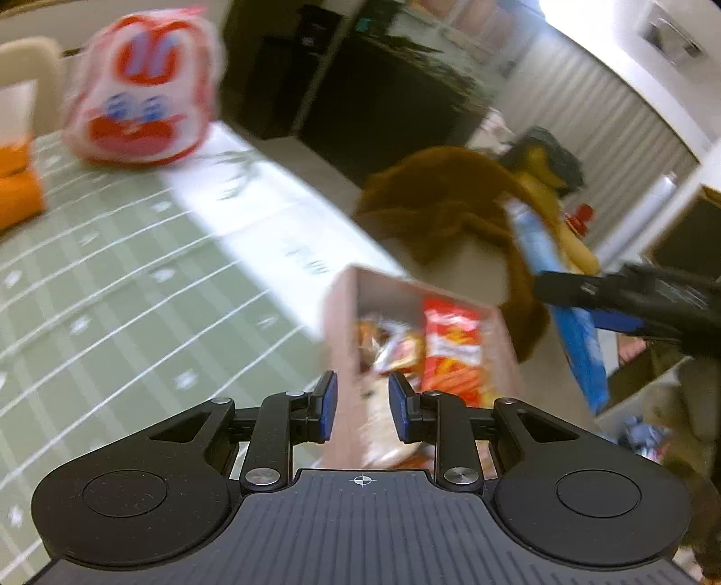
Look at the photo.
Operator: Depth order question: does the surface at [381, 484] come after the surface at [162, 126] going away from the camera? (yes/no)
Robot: No.
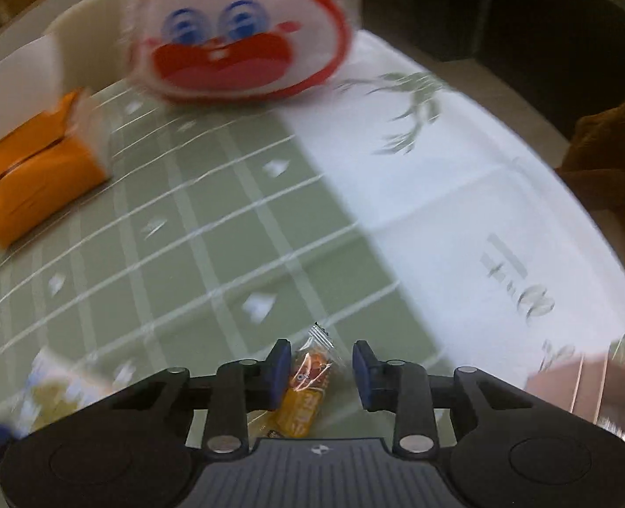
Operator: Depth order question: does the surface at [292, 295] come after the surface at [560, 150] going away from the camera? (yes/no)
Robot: No.
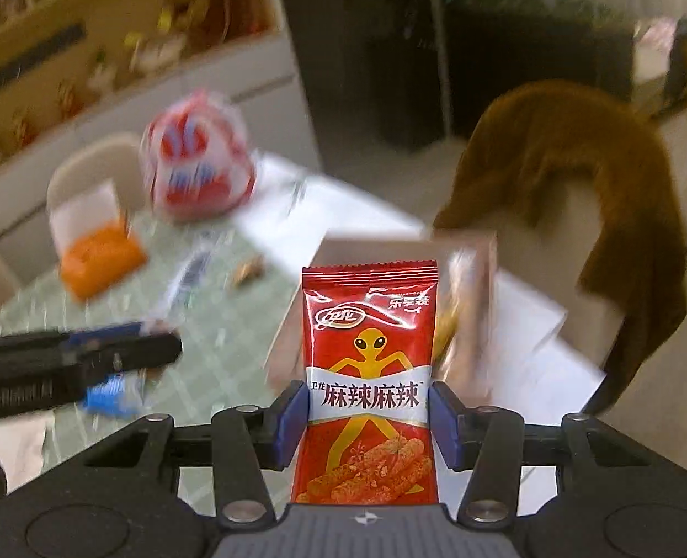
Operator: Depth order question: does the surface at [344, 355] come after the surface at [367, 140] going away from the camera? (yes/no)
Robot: No.
